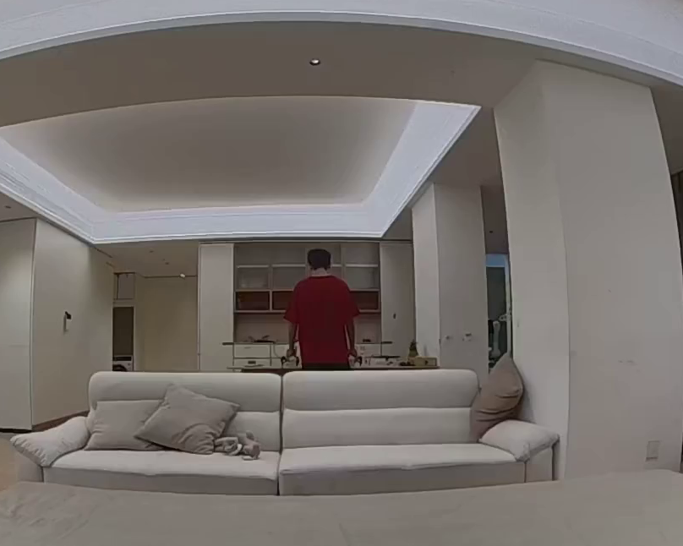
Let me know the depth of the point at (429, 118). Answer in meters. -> 3.55
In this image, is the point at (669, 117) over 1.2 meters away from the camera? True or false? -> true
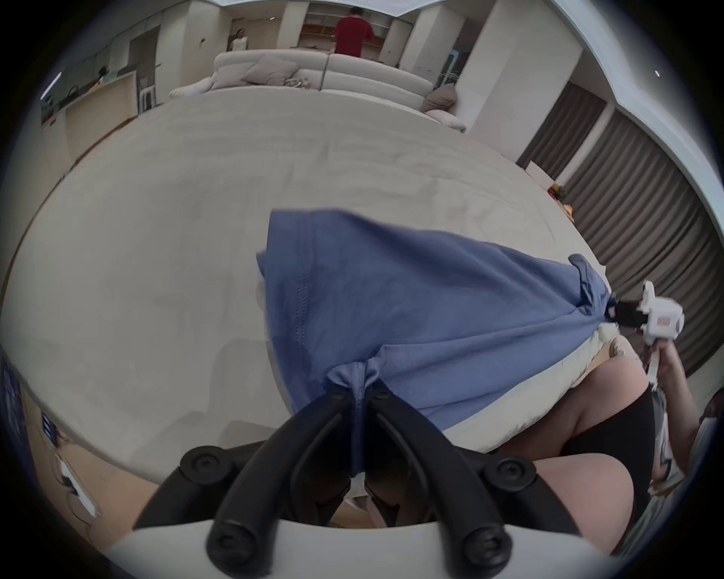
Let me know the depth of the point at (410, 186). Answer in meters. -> 0.23
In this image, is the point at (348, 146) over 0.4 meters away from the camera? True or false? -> false
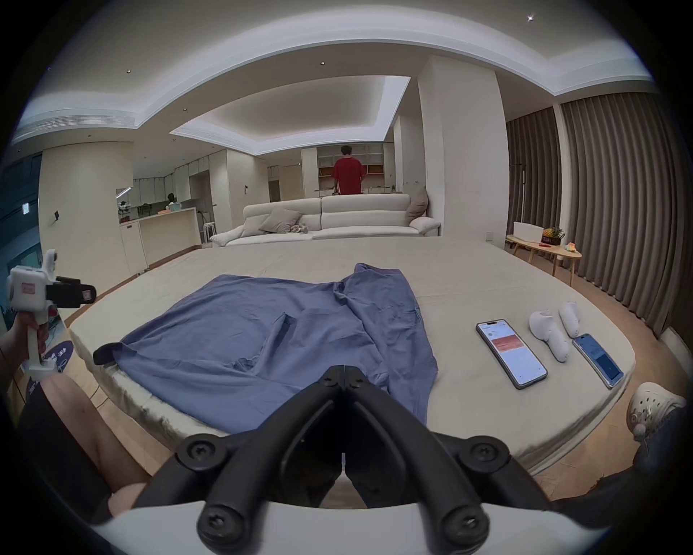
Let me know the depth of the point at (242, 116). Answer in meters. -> 2.78
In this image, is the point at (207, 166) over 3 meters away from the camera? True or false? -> true
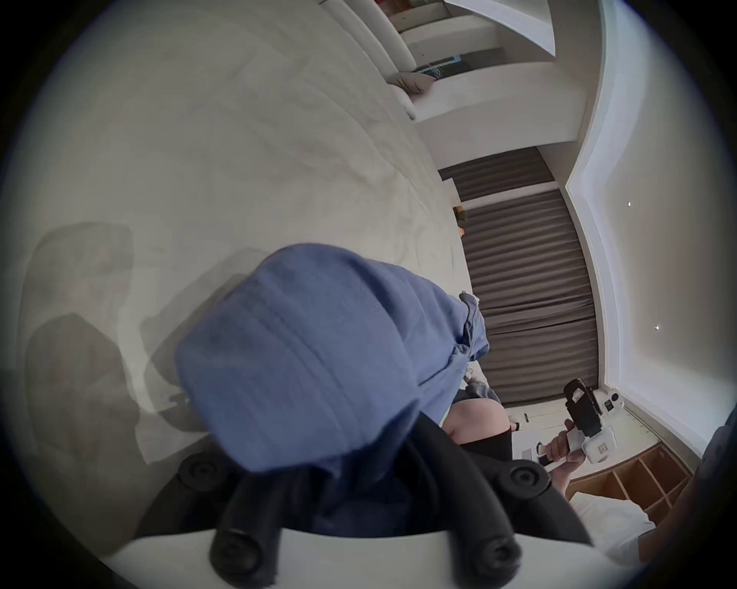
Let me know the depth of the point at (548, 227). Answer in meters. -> 2.58
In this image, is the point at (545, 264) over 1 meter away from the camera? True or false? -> true
